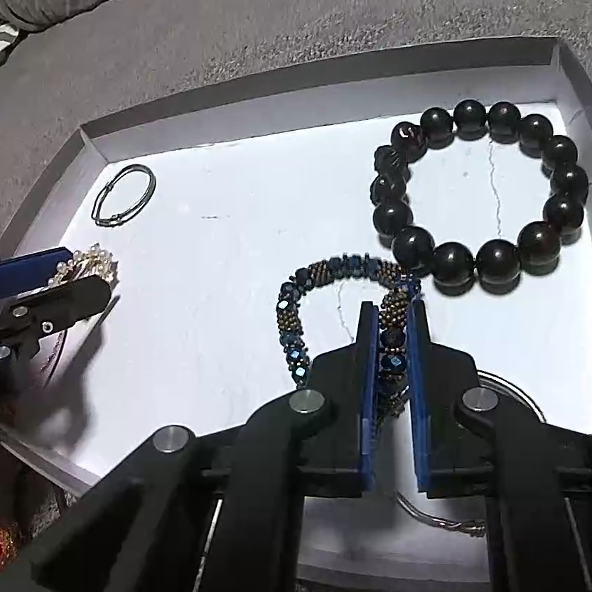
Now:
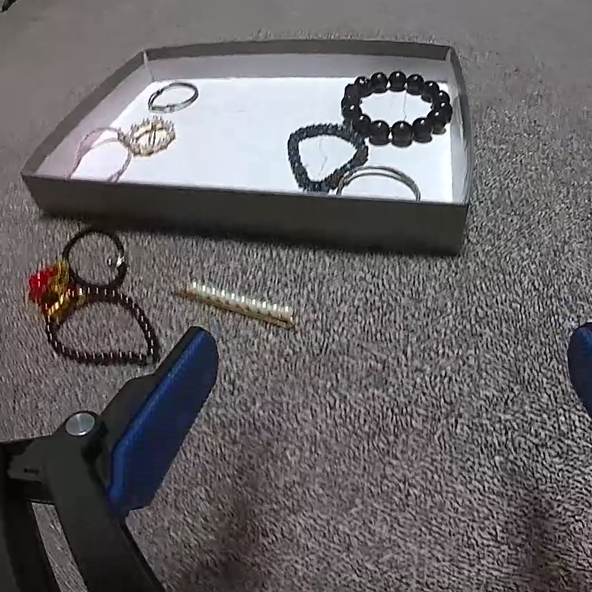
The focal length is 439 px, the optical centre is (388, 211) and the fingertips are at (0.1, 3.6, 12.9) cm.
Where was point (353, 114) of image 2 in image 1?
[396, 228]
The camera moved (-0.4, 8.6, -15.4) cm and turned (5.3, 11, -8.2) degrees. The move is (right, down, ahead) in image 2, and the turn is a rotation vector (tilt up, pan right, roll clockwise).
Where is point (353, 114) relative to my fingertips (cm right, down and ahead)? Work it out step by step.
Match in image 1: (396, 228)
Lens distortion: small
With the camera's turn undone = (396, 228) rotated by (-5.3, -11, 8.2) degrees = (305, 264)
Parallax in y = 264 - 114 = 150 px
Pixels from centre = 264 - 211 = 53 px
Depth = (focal length · move down - pixels from centre · move ahead) / parallax = (439 · 8.6 - 53 · (-15.4)) / 150 = (3775.4 - (-816.2)) / 150 = 4591.6 / 150 = 30.6 cm
Right of the camera = (x - centre x) · depth / focal length = (353 - 388) · 30.6 / 439 = -2.4 cm
Down from the camera = (y - centre y) · depth / focal length = (114 - 211) · 30.6 / 439 = -6.8 cm
From the fingertips = (right, down, depth) - fingertips = (-2.4, -6.8, 30.6) - (0.1, 3.6, 12.9) = (-2.5, -10.4, 17.7) cm
Is that point where the fingertips would close? no
